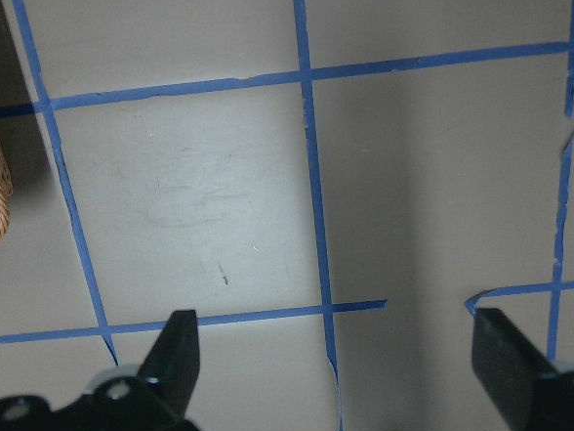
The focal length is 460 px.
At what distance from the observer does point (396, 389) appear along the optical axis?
0.515 m

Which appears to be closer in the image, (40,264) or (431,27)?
(431,27)

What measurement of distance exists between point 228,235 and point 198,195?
0.161 ft

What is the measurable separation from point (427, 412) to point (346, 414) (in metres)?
0.093

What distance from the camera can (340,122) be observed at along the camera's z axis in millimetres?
419

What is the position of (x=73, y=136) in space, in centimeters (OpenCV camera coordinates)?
(-19.8, -7.4, 42.9)

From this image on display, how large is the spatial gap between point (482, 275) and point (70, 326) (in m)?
0.437

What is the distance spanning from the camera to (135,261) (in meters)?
0.470

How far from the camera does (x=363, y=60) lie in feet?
1.313

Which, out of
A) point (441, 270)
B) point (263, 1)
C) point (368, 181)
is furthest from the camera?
point (441, 270)

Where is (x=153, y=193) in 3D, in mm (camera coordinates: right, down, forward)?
(-129, -22, 446)

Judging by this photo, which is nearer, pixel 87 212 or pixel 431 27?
pixel 431 27

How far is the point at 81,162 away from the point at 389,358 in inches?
14.76

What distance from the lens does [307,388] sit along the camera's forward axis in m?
0.517

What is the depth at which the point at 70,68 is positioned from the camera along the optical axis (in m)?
0.410

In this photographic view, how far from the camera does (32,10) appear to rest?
39.4cm

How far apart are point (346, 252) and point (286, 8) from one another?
0.771 ft

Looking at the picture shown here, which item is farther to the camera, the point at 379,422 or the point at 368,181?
the point at 379,422

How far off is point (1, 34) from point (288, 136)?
0.265 m

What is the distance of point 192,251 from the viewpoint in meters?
0.465

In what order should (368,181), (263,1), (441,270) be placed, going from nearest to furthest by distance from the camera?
1. (263,1)
2. (368,181)
3. (441,270)

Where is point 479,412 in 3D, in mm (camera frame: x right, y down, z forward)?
(222, 228, 523)

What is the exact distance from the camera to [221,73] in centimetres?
40.7
